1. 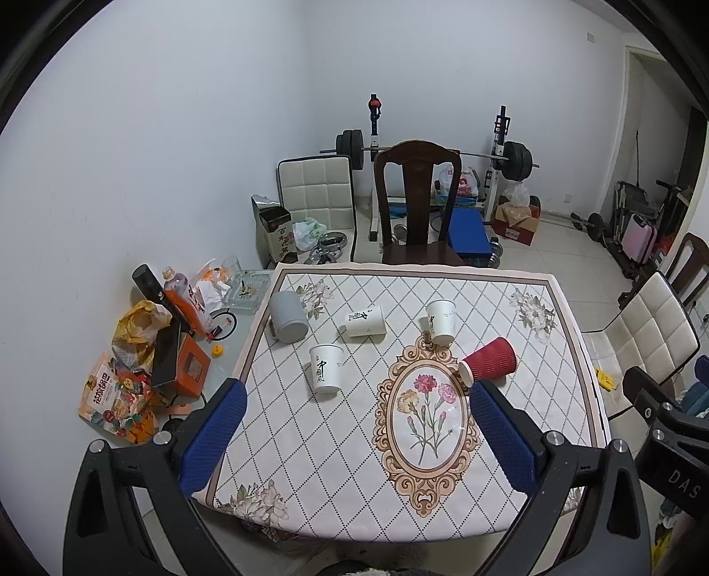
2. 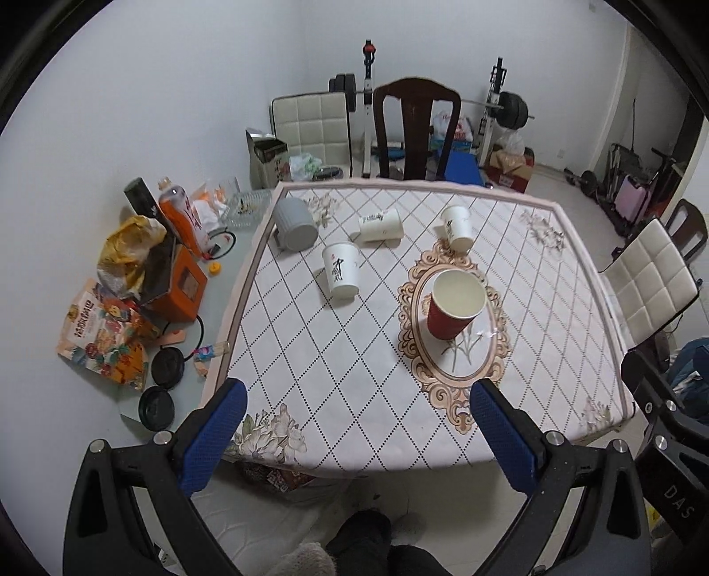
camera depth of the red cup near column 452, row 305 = 37.3 cm
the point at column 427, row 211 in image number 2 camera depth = 64.4 cm
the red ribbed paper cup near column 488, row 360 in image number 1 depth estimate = 49.2 cm
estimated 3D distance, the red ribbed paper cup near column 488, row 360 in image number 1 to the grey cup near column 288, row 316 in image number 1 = 44.0 cm
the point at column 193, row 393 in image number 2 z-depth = 41.8 cm
